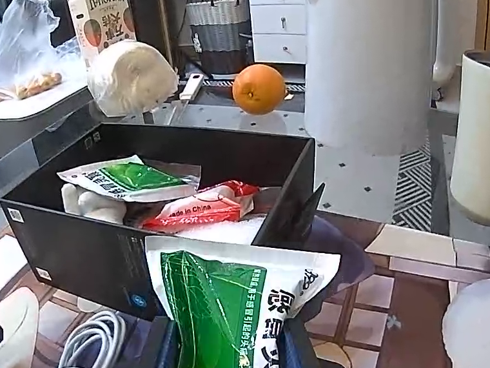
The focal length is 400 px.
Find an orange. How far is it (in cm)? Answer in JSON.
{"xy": [260, 88], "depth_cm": 44.5}
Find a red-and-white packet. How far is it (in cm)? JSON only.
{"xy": [228, 201], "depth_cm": 22.8}
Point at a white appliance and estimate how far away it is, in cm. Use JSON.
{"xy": [378, 6], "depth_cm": 29.3}
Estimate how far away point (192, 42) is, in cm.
225.2
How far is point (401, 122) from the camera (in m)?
0.363
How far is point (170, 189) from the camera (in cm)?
25.6
